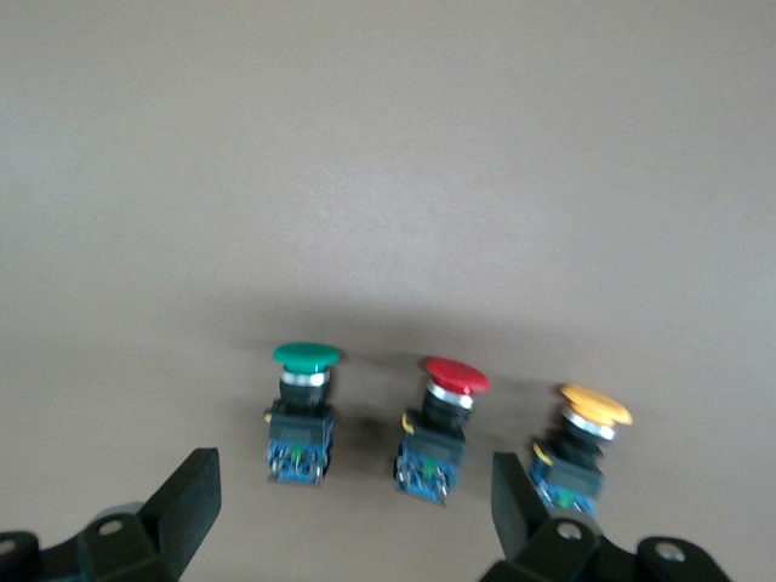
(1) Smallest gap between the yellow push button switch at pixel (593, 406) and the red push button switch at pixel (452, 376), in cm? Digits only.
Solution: 5
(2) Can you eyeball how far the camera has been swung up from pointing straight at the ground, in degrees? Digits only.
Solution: 3
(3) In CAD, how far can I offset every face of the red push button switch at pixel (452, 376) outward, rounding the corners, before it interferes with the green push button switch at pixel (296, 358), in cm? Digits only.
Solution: 5
